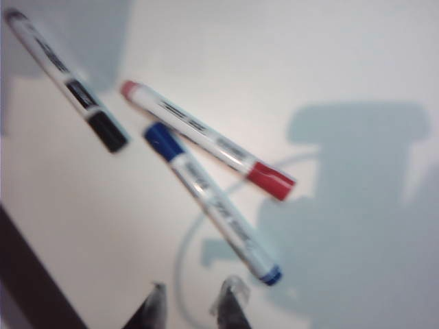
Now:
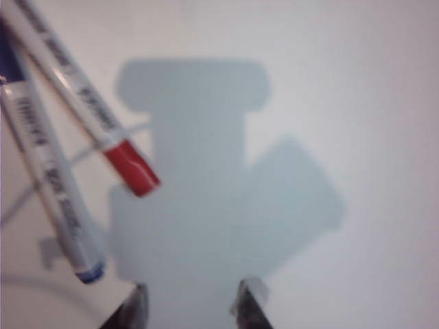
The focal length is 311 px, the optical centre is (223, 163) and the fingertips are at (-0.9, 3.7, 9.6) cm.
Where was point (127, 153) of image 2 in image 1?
[261, 170]
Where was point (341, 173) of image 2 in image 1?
out of view
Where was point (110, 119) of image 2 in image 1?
[241, 152]
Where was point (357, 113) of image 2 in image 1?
out of view
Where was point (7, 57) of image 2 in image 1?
[170, 143]
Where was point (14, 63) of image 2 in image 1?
[175, 143]
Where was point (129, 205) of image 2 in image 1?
[277, 212]
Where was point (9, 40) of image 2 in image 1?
[168, 131]
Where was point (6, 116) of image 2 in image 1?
[178, 176]
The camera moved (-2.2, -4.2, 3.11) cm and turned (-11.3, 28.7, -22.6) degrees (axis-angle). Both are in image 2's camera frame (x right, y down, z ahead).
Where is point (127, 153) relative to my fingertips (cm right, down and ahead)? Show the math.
Same point in image 1: (261, 170)
Lens distortion: small
With the camera's turn undone = (261, 170) rotated by (11.3, -28.7, 22.6) degrees = (109, 89)
Parallax in y = 89 − 153 = -64 px
Pixels from centre = 89 − 163 = -74 px
Depth = (focal length × move down − pixels from centre × move ahead) / parallax = (311 × (-4.2) − (-74) × 3.11) / (-64) = (-1306.2 − (-230.14)) / (-64) = -1076.06 / (-64) = 16.8 cm
Right of the camera = (x − centre x) × depth / focal length = (127 − 223) × 16.8 / 311 = -5.2 cm
Down from the camera = (y − centre y) × depth / focal length = (153 − 163) × 16.8 / 311 = -0.5 cm
From the fingertips = (right, down, depth) − fingertips = (-5.2, -0.5, 16.8) − (-0.9, 3.7, 9.6) = (-4.3, -4.2, 7.2) cm
Would closing now pinch that exact spot? no
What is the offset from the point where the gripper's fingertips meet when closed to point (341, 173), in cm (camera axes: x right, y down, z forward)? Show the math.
Same point in image 1: out of view, so can't triangulate
Estimated depth ≈ 22.0 cm
Right of the camera = (x − centre x) × depth / focal length = (341 − 223) × 22.0 / 311 = 8.3 cm
Down from the camera = (y − centre y) × depth / focal length = (173 − 163) × 22.0 / 311 = 0.7 cm
From the fingertips = (right, down, depth) − fingertips = (8.3, 0.7, 22.0) − (-0.9, 3.7, 9.6) = (9.2, -3.0, 12.4) cm
Would closing now pinch that exact spot? no
